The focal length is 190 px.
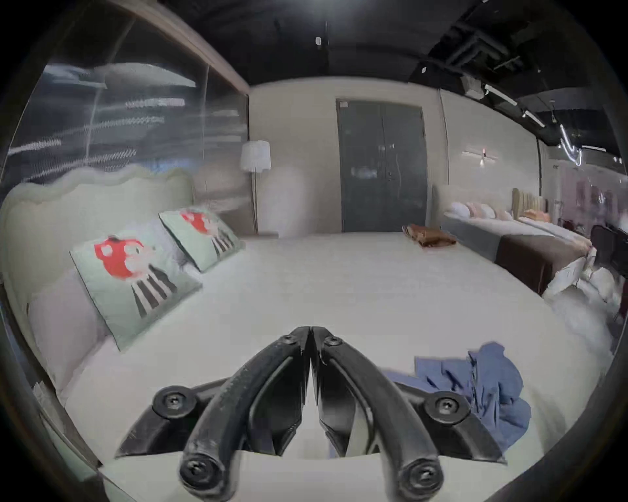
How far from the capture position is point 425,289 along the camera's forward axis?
0.569 metres

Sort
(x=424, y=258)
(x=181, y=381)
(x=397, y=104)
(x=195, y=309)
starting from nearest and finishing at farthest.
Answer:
1. (x=181, y=381)
2. (x=195, y=309)
3. (x=424, y=258)
4. (x=397, y=104)

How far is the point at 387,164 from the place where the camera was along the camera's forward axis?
252.7 cm

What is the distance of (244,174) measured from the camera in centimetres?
242.2

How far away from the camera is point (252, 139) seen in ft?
8.185

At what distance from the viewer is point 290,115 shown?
236.2 centimetres

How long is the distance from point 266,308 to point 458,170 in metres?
3.581

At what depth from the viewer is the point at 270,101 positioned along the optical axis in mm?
2285

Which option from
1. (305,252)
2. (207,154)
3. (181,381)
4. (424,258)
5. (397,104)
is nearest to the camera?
(181,381)

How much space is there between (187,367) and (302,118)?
10.088ft

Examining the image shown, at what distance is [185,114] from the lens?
1088 mm

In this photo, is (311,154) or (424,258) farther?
(311,154)

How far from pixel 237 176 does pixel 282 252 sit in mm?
1789

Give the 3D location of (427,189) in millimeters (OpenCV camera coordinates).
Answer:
(1840, -1007, 2592)

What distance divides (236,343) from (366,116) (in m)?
3.128

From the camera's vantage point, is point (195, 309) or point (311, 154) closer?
point (195, 309)

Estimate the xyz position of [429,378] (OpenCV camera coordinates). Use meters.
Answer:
(0.224, 0.250, 0.261)

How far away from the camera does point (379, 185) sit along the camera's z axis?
2.648 m

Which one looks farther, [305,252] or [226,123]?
[226,123]

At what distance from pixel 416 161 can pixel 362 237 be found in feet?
7.305

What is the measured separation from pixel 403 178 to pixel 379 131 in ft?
2.731

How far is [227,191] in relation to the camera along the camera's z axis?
198.4 centimetres

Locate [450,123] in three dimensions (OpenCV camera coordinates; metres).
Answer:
(2.335, -2.198, 2.132)
